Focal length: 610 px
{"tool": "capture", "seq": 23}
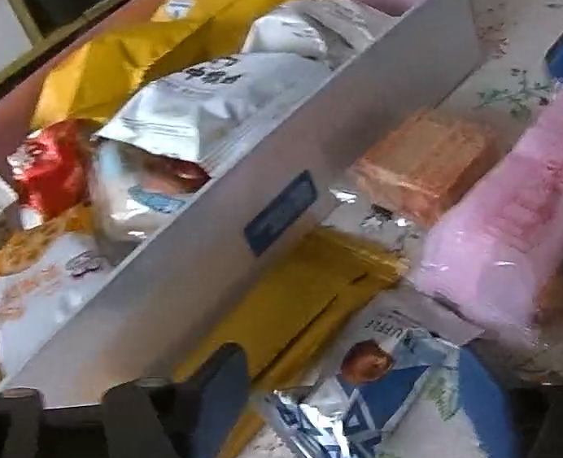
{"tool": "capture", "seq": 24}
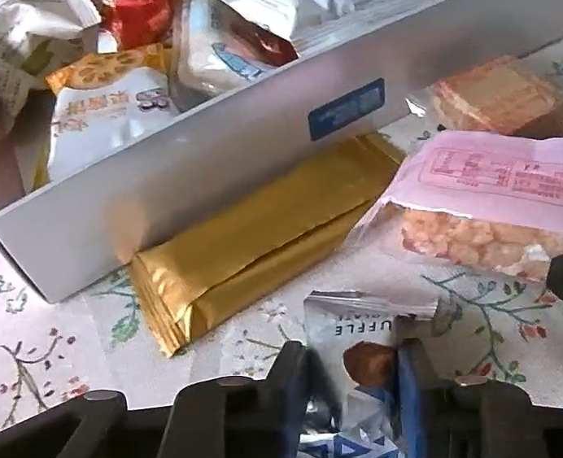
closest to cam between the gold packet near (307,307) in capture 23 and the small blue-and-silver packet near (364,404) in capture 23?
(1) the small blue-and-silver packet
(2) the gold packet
1
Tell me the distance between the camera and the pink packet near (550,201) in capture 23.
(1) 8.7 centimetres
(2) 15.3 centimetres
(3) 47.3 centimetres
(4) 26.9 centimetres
2
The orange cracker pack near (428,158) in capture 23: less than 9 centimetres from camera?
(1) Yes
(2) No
2
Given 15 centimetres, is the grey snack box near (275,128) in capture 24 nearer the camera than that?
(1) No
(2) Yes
1
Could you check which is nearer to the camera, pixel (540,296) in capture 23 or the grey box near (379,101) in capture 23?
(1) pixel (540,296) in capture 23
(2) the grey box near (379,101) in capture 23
1
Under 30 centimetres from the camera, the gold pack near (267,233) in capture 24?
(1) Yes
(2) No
1
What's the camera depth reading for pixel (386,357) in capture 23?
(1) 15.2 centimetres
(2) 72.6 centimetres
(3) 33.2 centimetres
1
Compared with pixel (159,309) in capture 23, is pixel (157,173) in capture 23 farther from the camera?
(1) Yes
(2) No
1
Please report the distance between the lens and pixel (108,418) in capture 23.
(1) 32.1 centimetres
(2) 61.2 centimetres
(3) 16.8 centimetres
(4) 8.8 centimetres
4
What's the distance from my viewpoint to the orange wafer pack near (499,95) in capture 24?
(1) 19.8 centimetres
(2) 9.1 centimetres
1
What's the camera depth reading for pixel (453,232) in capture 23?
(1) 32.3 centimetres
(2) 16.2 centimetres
2
